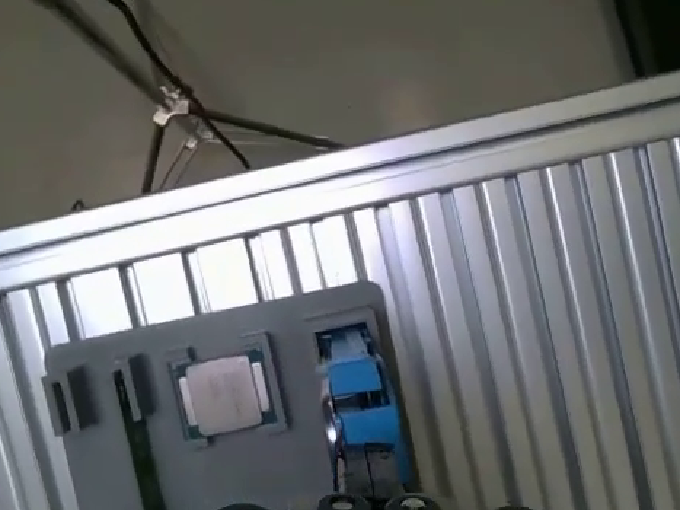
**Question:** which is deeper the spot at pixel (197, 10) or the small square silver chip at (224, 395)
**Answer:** It's the spot at pixel (197, 10).

